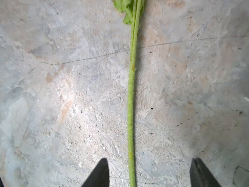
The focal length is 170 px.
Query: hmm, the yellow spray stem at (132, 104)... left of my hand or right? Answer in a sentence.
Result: The answer is left.
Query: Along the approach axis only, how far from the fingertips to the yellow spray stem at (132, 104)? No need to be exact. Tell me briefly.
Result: Approximately 0.10 m.
